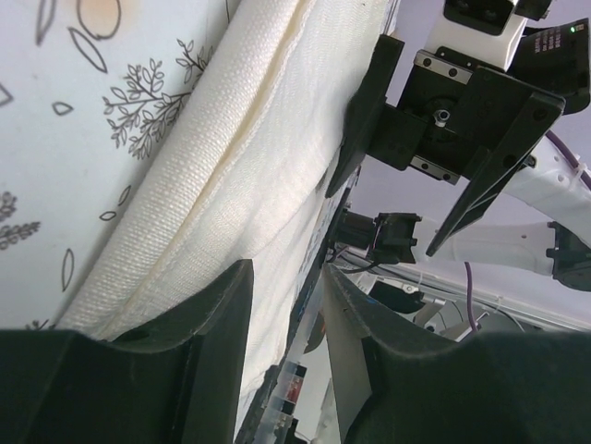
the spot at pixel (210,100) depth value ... 82 millimeters
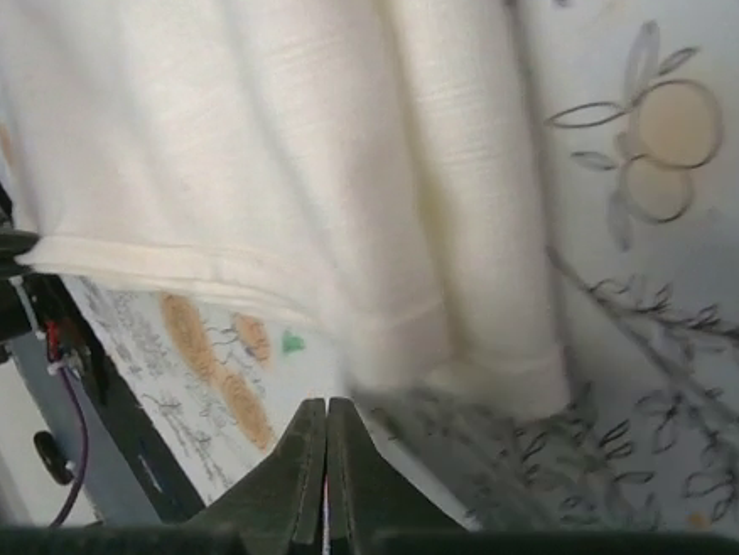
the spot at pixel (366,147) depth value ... 93 millimeters
